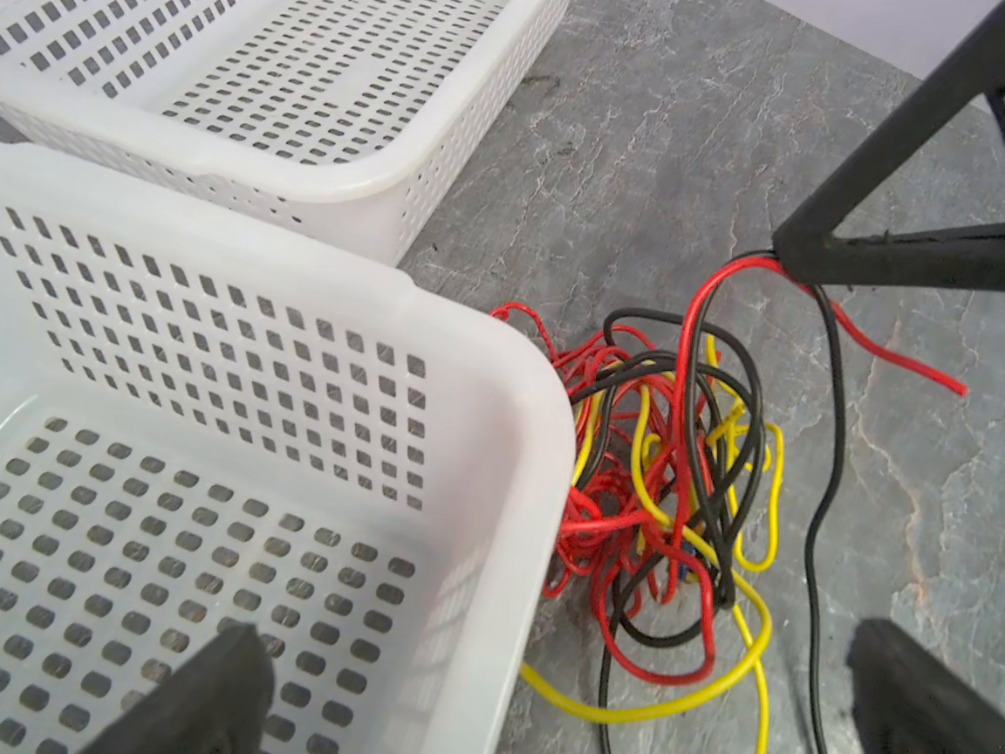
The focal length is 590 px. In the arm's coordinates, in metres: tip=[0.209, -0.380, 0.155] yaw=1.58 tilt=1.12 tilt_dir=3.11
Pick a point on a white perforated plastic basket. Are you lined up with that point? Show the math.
White perforated plastic basket: pixel (79, 418)
Spot straight below the gripper: (512, 741)
Error right in the image: about -0.182 m
Error up in the image: about 0.106 m
Image right, in the arm's axes = (cos(yaw), sin(yaw)) = (cos(1.58), sin(1.58)) = (-0.009, 1.000)
Image up, in the arm's axes = (-sin(yaw), cos(yaw)) = (-1.000, -0.009)
Move = error right * image right + error up * image up = -0.182 * (-0.009, 1.000) + 0.106 * (-1.000, -0.009) = (-0.104, -0.183) m
New position = tip + move = (0.209, -0.380) + (-0.104, -0.183) = (0.105, -0.563) m
Length of the move = sqrt((-0.104)^2 + (-0.183)^2) = 0.210 m
Lined up (within 0.02 m)? 0.210 >= 0.02, so no
